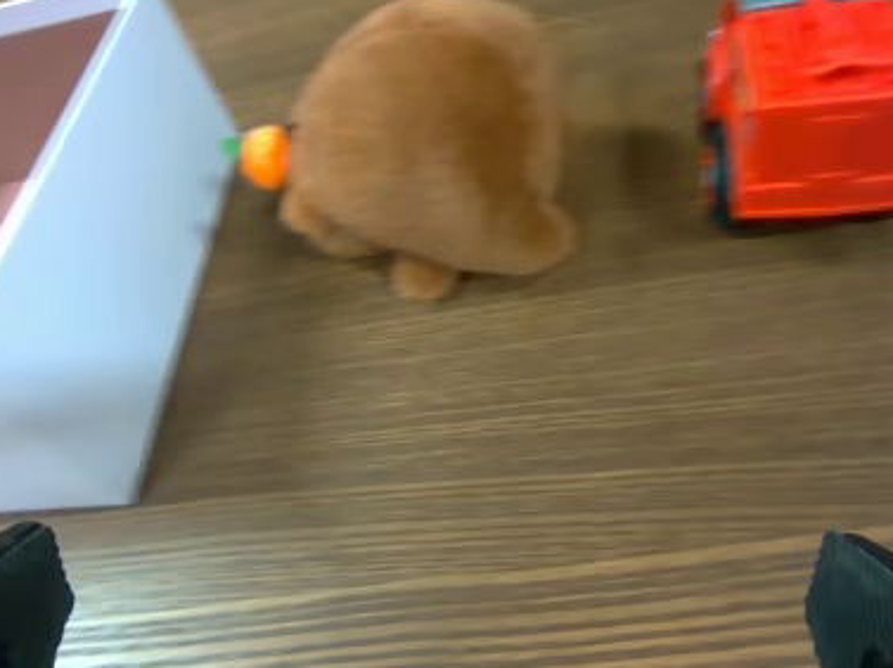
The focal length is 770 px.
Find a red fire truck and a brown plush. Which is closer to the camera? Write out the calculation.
Red fire truck: pixel (818, 88), depth ~ 21.0 cm
Brown plush: pixel (429, 131), depth ~ 23.6 cm
Compare the depths: 21.0 < 23.6
Closer to the camera: red fire truck
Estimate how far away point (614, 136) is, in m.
0.31
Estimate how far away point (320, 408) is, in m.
0.26
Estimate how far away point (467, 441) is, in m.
0.24
